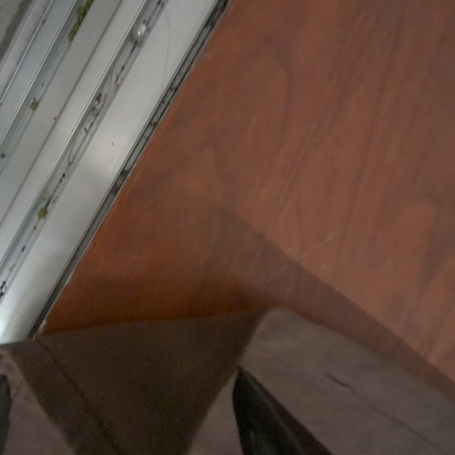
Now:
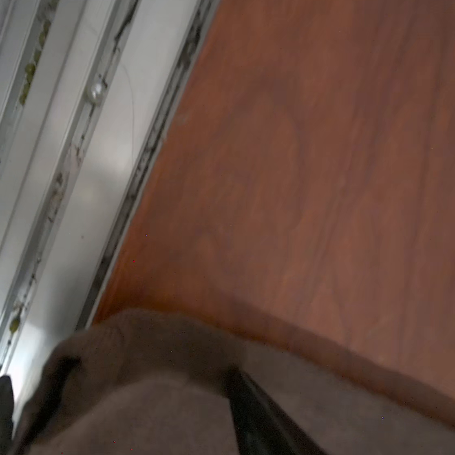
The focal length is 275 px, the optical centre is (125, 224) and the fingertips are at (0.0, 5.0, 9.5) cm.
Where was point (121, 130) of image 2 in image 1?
[155, 65]
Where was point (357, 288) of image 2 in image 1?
[313, 210]
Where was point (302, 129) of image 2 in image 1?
[292, 80]
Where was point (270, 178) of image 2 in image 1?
[264, 113]
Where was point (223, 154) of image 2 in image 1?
[233, 88]
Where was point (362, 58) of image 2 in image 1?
[341, 37]
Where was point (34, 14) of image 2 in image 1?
out of view
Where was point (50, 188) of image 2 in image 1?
[90, 104]
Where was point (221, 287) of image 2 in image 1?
[216, 190]
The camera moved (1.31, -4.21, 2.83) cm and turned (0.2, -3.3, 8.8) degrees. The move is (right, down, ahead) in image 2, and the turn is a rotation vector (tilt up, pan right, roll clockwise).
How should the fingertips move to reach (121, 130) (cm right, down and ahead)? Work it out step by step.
In image 1: (155, 65)
Lens distortion: small, but non-square pixels can throw off triangulation
Depth by eye ≈ 10.9 cm
Right of the camera ≈ -0.1 cm
Down from the camera ≈ -3.5 cm
Offset = (right, down, depth) - fingertips = (-0.1, -3.5, 10.9) - (0.0, 5.0, 9.5) = (-0.1, -8.5, 1.4) cm
Between the fingers? no
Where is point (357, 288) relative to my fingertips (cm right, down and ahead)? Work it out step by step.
In image 1: (313, 210)
Lens distortion: small
With the camera's turn undone = (313, 210) rotated by (-0.2, 3.3, -8.8) degrees = (333, 179)
Parallax in y = 179 - 288 = -109 px
Pixels from centre = 179 - 224 = -45 px
Depth = (focal length · move down - pixels from centre · move ahead) / parallax = (275 · (-4.21) - (-45) · 2.83) / (-109) = (-1157.75 - (-127.35)) / (-109) = -1030.4 / (-109) = 9.5 cm
Right of the camera = (x - centre x) · depth / focal length = (357 - 125) · 9.5 / 275 = 8.0 cm
Down from the camera = (y - centre y) · depth / focal length = (288 - 224) · 9.5 / 275 = 2.2 cm
Offset = (right, down, depth) - fingertips = (8.0, 2.2, 9.5) - (0.0, 5.0, 9.5) = (8.0, -2.8, 0.0) cm
Between the fingers? no
